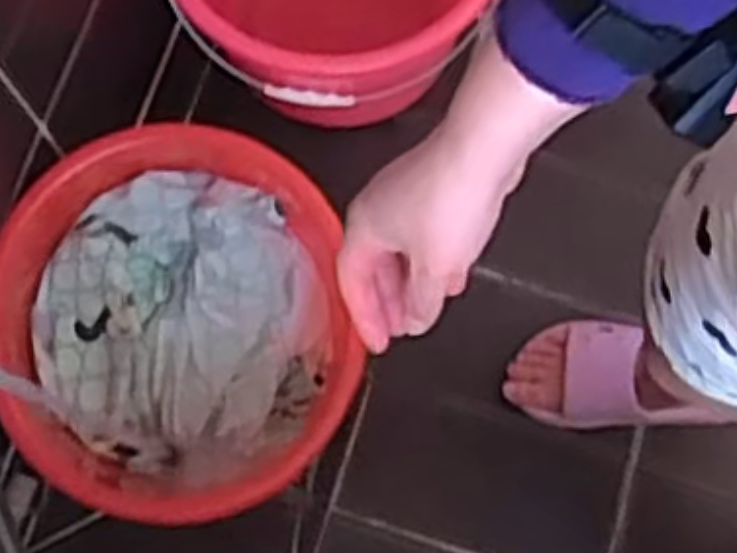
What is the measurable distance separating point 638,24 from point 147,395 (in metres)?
0.807

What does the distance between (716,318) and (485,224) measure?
206mm

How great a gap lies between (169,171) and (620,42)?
768mm

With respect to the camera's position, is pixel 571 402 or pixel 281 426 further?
pixel 571 402

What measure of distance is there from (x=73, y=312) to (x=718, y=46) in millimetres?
822

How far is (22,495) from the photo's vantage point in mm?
1371

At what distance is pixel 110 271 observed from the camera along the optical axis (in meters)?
1.203

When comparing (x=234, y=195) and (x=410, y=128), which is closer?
(x=234, y=195)

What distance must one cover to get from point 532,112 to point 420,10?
88.5 centimetres

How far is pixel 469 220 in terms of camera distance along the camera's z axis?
574 mm

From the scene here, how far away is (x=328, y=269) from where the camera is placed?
125.2 cm

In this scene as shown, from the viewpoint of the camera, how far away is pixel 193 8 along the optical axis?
1.220 m

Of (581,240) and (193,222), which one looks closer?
(193,222)

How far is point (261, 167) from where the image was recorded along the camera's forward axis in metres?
1.186

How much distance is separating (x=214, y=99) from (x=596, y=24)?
0.942 metres

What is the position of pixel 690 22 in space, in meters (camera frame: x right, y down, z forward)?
(0.132, -0.104, 0.506)

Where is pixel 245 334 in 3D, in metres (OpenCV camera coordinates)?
(-0.118, 0.055, 1.212)

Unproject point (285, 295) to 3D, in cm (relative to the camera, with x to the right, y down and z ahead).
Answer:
(-8.2, 1.7, 123.4)

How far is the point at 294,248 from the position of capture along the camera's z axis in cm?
123.9

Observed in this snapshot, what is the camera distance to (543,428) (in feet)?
4.552

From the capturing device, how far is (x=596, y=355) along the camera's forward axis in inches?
54.18
